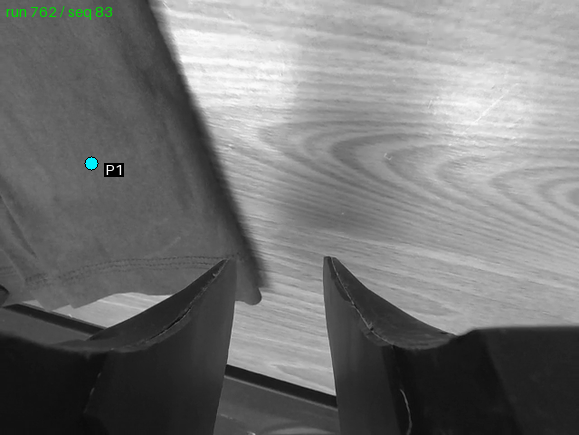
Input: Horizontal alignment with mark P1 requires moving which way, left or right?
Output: Left.
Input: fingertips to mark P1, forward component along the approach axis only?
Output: 4.6 cm.
